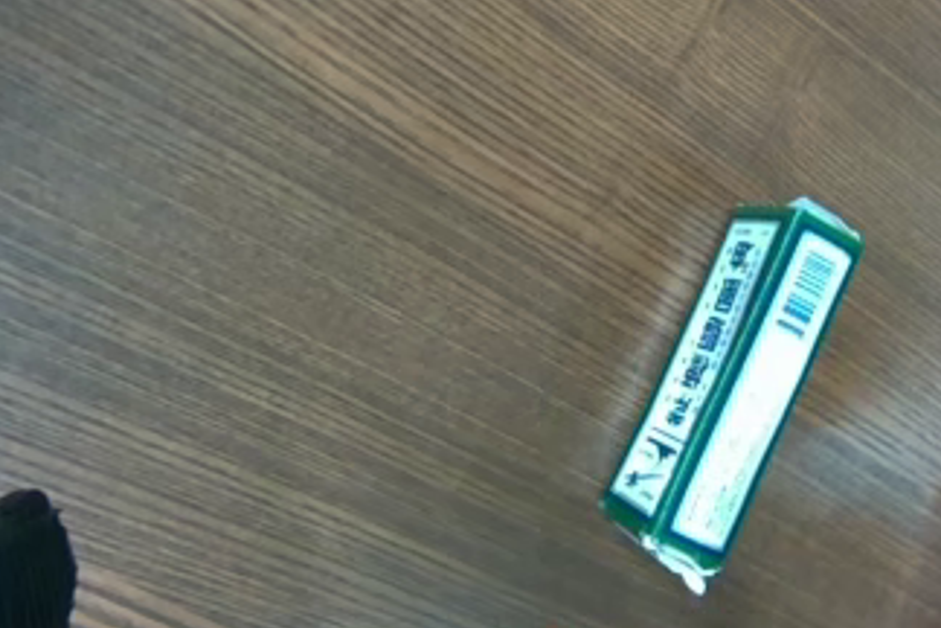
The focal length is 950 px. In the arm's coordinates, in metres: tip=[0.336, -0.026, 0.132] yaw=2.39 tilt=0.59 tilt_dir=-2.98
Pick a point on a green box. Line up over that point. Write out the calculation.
Green box: pixel (686, 481)
Spot straight below the gripper: (309, 344)
Error right in the picture: about 0.088 m
Error up in the picture: about -0.034 m
Picture right, in the arm's axes = (cos(yaw), sin(yaw)) = (cos(2.39), sin(2.39)) = (-0.731, 0.683)
Picture up, in the arm's axes = (-sin(yaw), cos(yaw)) = (-0.683, -0.731)
Move = error right * picture right + error up * picture up = 0.088 * (-0.731, 0.683) + (-0.034) * (-0.683, -0.731) = (-0.041, 0.085) m
Goal = tip + move = (0.336, -0.026) + (-0.041, 0.085) = (0.295, 0.059) m
Distance to move = sqrt((-0.041)^2 + 0.085^2) = 0.094 m
Lined up already (within 0.02 m)? 0.094 >= 0.02, so no
